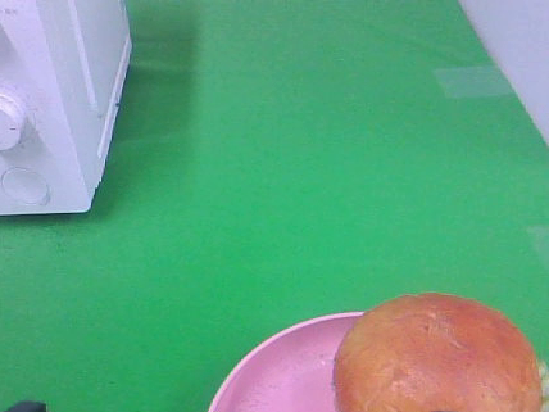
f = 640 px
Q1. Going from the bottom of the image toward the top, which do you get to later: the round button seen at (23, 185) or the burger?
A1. the round button

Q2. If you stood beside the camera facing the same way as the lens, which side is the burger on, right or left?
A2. right

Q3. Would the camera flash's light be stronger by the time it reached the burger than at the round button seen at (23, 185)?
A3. yes

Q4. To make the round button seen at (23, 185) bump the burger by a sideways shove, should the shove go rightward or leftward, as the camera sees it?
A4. rightward

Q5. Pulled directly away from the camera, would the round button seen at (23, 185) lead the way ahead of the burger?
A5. yes

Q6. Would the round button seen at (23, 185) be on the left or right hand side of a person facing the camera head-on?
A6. right

